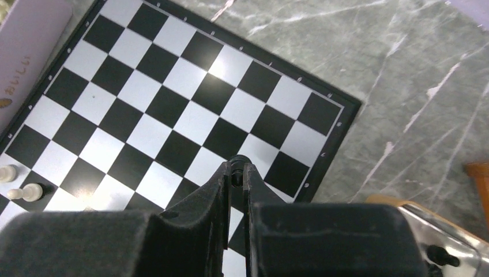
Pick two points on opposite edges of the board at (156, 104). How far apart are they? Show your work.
Physical size ≈ 30.4 cm
Edge pixels: (18, 116), (337, 89)
Size in pixels = √((337 - 18)² + (116 - 89)²) = 320 px
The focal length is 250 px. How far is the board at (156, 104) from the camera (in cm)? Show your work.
Distance = focal length · physical size / size in pixels = 250 · 30.4 / 320 = 23.8 cm
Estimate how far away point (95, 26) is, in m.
0.247
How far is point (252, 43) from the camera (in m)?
0.243
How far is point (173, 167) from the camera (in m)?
0.227
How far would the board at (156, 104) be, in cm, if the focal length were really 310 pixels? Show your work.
Distance = focal length · physical size / size in pixels = 310 · 30.4 / 320 = 29.4 cm
